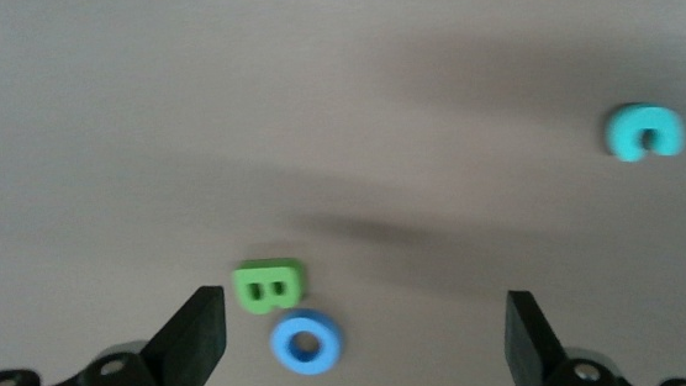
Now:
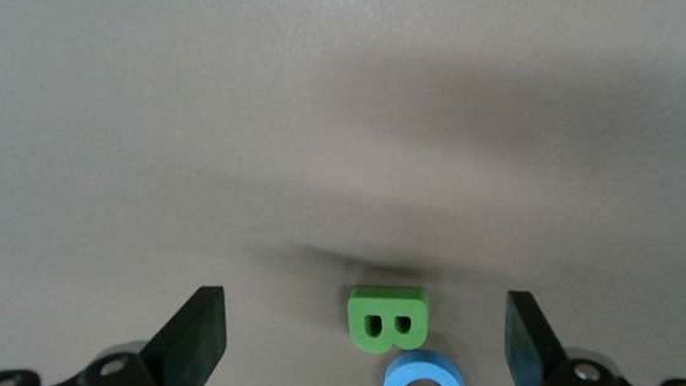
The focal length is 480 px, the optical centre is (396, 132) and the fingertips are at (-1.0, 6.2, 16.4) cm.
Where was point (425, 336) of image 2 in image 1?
[297, 296]
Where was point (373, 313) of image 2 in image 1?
[253, 281]
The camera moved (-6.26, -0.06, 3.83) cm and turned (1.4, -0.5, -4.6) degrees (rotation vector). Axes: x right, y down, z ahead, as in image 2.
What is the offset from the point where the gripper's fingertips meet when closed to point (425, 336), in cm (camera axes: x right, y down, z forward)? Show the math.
Match in image 1: (297, 296)
Lens distortion: small
Without the rotation = (297, 296) rotated by (-1.4, 0.5, 4.6) degrees = (287, 300)
Disparity in x = 287 - 425 = -138 px
Pixels from centre = 287 - 396 = -109 px
Depth = (focal length · move right - pixels from centre · move ahead) / disparity = (480 · (-6.26) - (-109) · 3.83) / (-138) = (-3004.8 - (-417.47)) / (-138) = -2587.33 / (-138) = 18.7 cm
Right of the camera = (x - centre x) · depth / focal length = (425 - 396) · 18.7 / 480 = 1.1 cm
Down from the camera = (y - centre y) · depth / focal length = (336 - 132) · 18.7 / 480 = 7.9 cm
From the fingertips = (right, down, depth) - fingertips = (1.1, 7.9, 18.7) - (-1.0, 6.2, 16.4) = (2.1, 1.7, 2.3) cm
Between the fingers? no
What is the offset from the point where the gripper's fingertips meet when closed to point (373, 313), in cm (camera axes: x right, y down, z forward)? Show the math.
Match in image 1: (253, 281)
Lens distortion: small
Without the rotation = (253, 281) rotated by (-1.4, 0.5, 4.6) degrees = (244, 282)
Disparity in x = 244 - 373 = -129 px
Pixels from centre = 244 - 396 = -152 px
Depth = (focal length · move right - pixels from centre · move ahead) / disparity = (480 · (-6.26) - (-152) · 3.83) / (-129) = (-3004.8 - (-582.16)) / (-129) = -2422.64 / (-129) = 18.8 cm
Right of the camera = (x - centre x) · depth / focal length = (373 - 396) · 18.8 / 480 = -0.9 cm
Down from the camera = (y - centre y) · depth / focal length = (313 - 132) · 18.8 / 480 = 7.1 cm
From the fingertips = (right, down, depth) - fingertips = (-0.9, 7.1, 18.8) - (-1.0, 6.2, 16.4) = (0.1, 0.9, 2.4) cm
Between the fingers? no
